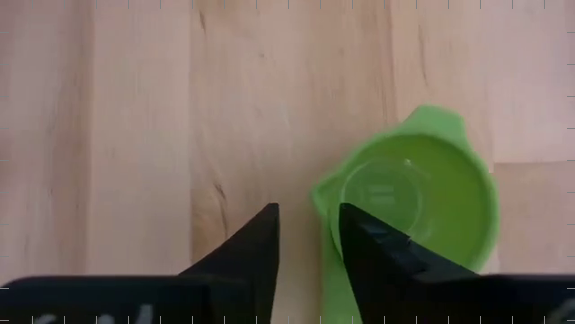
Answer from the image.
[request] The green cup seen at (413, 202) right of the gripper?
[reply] yes
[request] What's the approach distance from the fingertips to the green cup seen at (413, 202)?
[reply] around 0.5 inches
